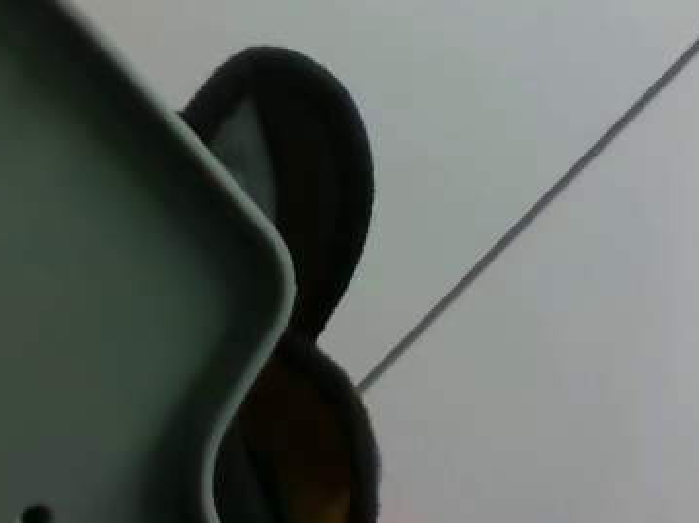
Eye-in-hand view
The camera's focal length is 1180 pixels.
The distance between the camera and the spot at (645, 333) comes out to 21.0 in.
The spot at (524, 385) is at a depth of 20.2 in.
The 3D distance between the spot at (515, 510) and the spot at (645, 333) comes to 3.8 in.
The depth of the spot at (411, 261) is 19.4 in.
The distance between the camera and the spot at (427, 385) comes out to 19.6 in.
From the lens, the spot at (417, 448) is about 19.6 in away.
